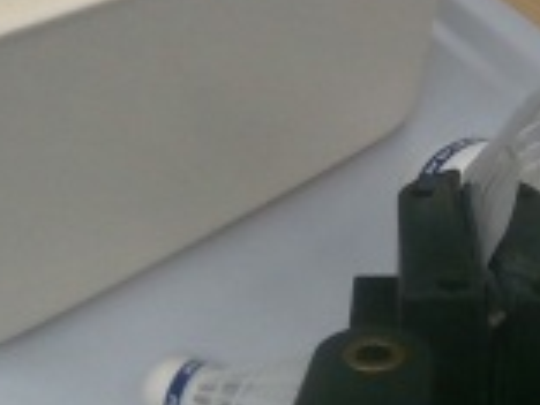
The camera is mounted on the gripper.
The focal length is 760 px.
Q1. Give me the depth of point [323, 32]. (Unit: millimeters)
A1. 268 mm

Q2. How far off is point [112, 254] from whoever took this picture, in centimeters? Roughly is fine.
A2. 30 cm

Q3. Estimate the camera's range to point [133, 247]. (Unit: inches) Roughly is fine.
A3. 12 in

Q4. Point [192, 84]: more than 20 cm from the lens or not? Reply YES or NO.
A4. YES

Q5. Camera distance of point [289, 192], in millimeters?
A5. 348 mm

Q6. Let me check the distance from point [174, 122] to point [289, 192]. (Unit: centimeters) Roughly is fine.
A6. 10 cm

